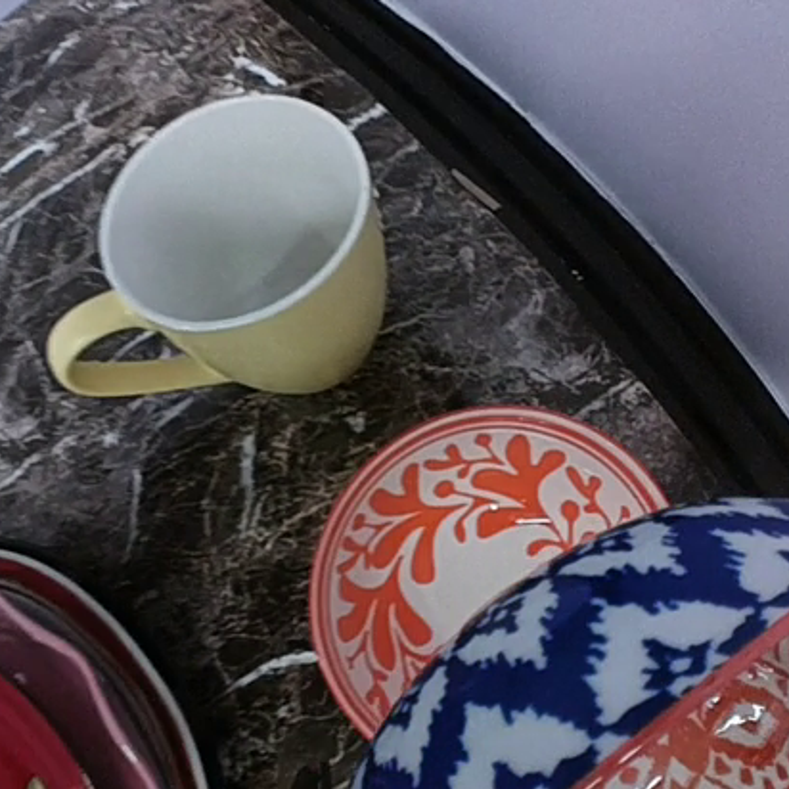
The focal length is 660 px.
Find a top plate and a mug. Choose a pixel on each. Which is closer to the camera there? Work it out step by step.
Top plate: at (481, 493), depth: about 20.0 cm
Mug: at (240, 240), depth: about 23.9 cm
Comparison: 20.0 < 23.9
Closer: top plate
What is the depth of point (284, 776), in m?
0.241
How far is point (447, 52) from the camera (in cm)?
31.6
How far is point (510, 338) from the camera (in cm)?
25.7
